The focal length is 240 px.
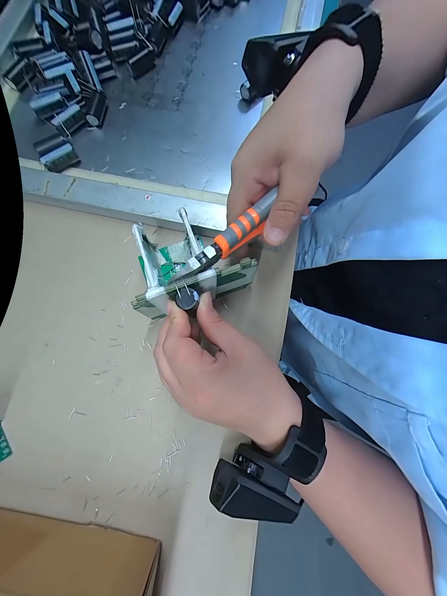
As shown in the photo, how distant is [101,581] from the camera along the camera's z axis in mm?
155

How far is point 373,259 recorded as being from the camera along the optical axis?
17.2cm

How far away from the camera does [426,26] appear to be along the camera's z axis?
0.187 m

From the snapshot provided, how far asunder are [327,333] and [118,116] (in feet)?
1.161

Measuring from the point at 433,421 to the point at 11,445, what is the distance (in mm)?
324

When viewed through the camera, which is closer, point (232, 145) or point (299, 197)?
point (299, 197)

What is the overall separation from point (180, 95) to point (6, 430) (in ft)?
1.376

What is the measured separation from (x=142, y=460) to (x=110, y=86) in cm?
44.0

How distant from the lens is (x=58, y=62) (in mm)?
303

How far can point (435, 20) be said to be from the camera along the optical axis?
18.5 centimetres

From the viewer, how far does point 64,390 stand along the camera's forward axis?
228 millimetres

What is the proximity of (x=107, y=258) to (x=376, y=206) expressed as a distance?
0.258 metres

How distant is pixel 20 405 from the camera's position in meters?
0.226

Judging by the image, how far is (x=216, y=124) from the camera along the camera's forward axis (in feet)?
0.968

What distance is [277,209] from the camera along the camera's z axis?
164mm

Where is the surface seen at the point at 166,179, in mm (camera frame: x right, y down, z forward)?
(-67, -139, 279)

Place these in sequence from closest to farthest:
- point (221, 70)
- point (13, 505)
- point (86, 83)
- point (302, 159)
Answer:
point (302, 159) < point (13, 505) < point (86, 83) < point (221, 70)

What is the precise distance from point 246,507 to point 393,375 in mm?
141

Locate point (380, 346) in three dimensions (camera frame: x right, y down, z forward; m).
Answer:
(0.095, 0.029, 0.143)

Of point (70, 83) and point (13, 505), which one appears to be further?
point (70, 83)

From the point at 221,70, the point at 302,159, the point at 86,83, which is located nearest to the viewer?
the point at 302,159

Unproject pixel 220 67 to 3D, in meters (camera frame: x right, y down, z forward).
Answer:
(-0.004, -0.312, 0.321)

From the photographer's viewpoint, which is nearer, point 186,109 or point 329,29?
point 329,29
